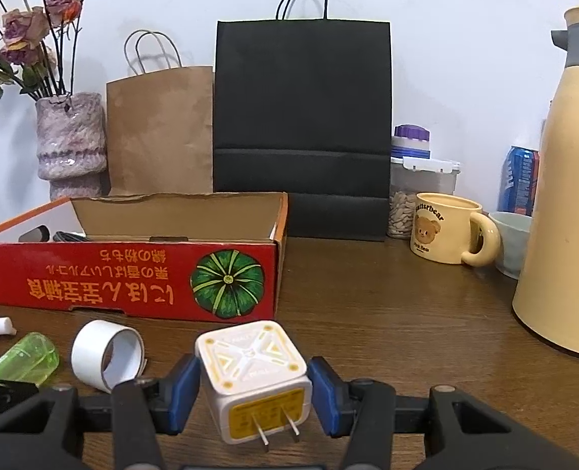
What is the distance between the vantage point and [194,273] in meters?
0.29

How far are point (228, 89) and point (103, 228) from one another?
0.907 ft

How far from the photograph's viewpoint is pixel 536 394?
212 millimetres

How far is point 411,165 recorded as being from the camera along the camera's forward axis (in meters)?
0.52

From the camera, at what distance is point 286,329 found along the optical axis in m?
0.30

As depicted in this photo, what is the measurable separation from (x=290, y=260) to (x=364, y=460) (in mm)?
402

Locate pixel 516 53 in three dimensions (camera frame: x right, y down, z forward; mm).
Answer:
(430, -349, 550)

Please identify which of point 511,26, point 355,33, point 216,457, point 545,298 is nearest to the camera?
point 216,457

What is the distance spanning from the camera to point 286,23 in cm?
48.4

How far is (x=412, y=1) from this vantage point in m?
0.55

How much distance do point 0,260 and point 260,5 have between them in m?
0.56

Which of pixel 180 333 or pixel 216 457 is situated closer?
pixel 216 457

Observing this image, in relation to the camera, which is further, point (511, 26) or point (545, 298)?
point (511, 26)

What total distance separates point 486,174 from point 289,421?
643 millimetres

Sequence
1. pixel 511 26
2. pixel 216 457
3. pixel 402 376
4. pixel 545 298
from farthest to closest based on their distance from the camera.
pixel 511 26, pixel 545 298, pixel 402 376, pixel 216 457

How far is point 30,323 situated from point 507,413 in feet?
1.29

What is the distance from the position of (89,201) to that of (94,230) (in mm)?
47

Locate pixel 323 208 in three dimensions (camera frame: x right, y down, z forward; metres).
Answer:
(0.049, -0.039, 0.542)

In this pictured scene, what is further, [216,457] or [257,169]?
[257,169]

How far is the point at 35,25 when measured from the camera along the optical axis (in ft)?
1.35

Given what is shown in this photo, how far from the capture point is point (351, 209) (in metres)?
0.54

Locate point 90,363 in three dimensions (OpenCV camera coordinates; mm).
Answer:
(-115, 73, 187)

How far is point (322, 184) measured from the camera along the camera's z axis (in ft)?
1.75
